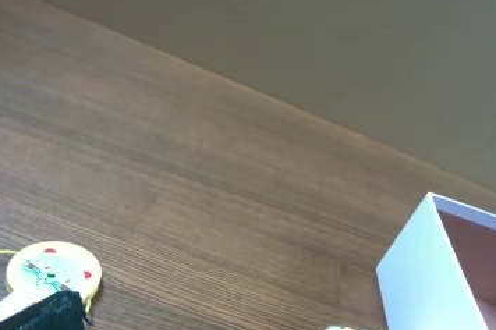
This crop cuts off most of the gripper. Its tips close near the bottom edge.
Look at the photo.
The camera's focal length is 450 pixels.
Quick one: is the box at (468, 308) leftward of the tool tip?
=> No.
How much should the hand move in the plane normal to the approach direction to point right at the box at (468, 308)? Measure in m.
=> Right 0.097 m and down 0.127 m.
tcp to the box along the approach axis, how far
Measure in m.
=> 0.129 m.
